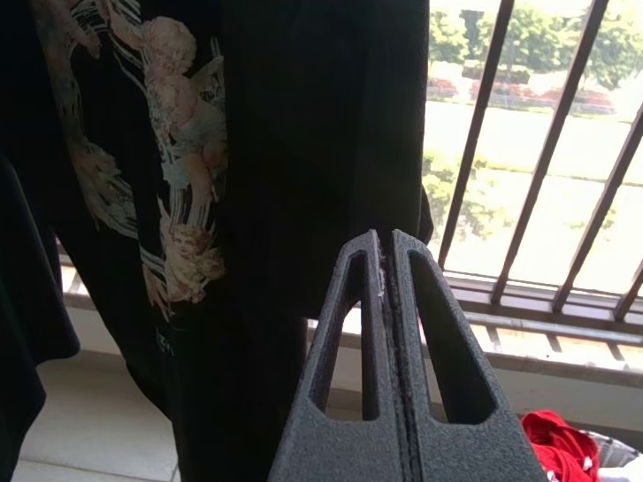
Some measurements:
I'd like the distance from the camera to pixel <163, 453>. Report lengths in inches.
48.4 inches.
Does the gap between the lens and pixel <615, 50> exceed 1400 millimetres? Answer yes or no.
No.
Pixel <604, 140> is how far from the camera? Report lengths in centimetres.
95.9 centimetres.
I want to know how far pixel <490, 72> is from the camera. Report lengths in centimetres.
89.7 centimetres.
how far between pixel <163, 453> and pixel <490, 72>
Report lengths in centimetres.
100.2 centimetres.
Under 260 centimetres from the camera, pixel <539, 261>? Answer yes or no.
Yes.
